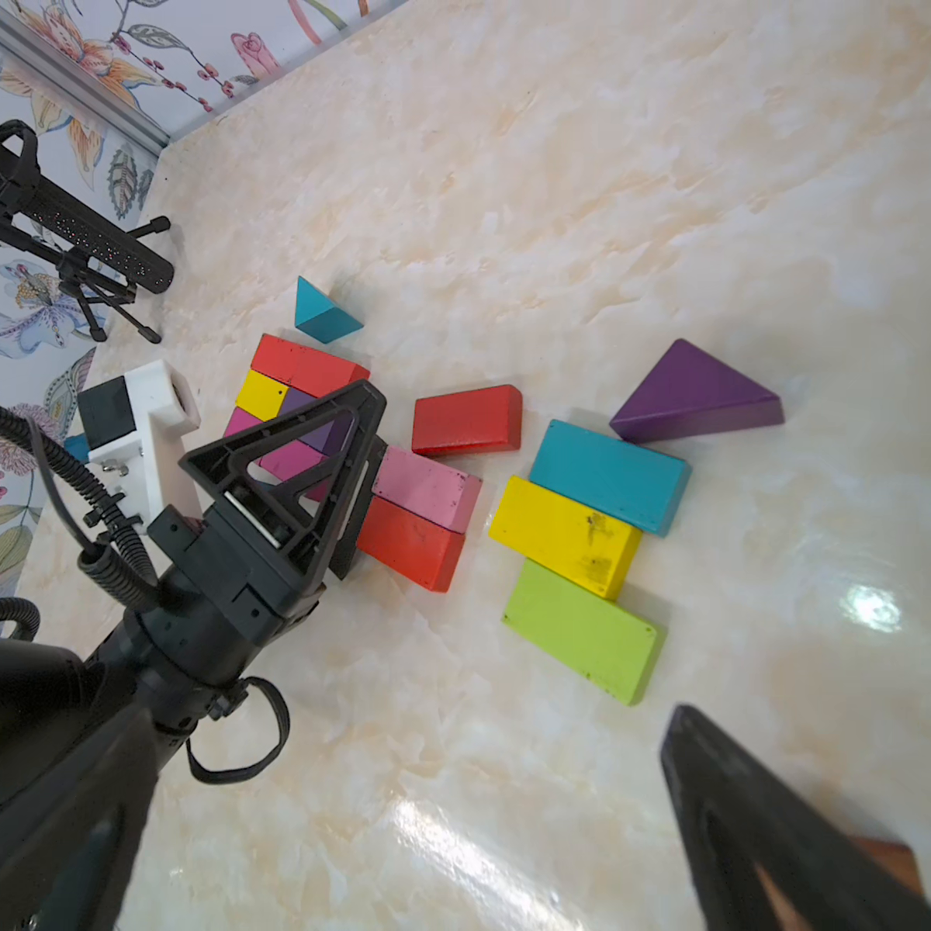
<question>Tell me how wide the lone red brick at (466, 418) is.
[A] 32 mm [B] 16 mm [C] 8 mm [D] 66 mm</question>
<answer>A</answer>
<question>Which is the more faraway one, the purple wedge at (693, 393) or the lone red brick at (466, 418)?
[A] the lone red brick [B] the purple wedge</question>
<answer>A</answer>
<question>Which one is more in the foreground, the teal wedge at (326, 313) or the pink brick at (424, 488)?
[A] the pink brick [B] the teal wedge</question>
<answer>A</answer>
